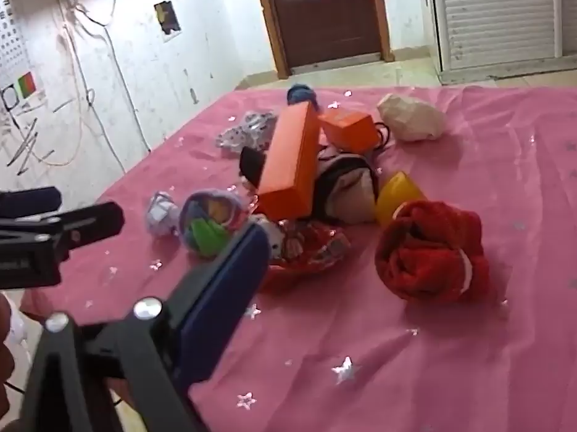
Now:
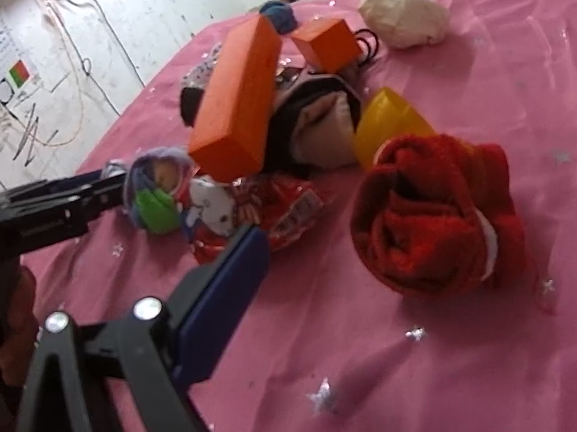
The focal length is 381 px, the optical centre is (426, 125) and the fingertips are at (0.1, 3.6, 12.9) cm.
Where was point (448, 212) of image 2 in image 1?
[442, 247]
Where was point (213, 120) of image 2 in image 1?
[279, 174]
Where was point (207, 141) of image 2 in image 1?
[273, 189]
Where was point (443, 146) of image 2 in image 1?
[441, 208]
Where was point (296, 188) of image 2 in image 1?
[330, 232]
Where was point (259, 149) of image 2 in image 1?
[309, 201]
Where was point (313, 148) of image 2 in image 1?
[342, 206]
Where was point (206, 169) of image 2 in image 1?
[263, 210]
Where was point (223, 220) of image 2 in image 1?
[274, 248]
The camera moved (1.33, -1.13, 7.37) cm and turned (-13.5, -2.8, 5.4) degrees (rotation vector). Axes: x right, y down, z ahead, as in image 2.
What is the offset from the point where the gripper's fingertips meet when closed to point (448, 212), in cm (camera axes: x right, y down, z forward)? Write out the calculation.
In image 1: (442, 247)
Lens distortion: too large to triangulate
Depth by eye ~ 11.3 cm
Right of the camera = (x - centre x) * depth / focal length = (448 - 426) * 11.3 / 381 = 0.7 cm
Down from the camera = (y - centre y) * depth / focal length = (212 - 125) * 11.3 / 381 = 2.6 cm
From the fingertips = (right, down, depth) - fingertips = (0.7, 2.6, 11.3) - (0.1, 3.6, 12.9) = (0.6, -1.0, -1.6) cm
Is that point where the fingertips would close? maybe
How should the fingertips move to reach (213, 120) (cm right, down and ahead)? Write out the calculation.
In image 1: (279, 174)
Lens distortion: too large to triangulate
Depth by eye ~ 13.9 cm
Right of the camera ~ -8.8 cm
Down from the camera ~ -0.2 cm
From the fingertips = (right, down, depth) - fingertips = (-8.8, -0.2, 13.9) - (0.1, 3.6, 12.9) = (-8.9, -3.8, 1.0) cm
Is that point where the fingertips would close? no
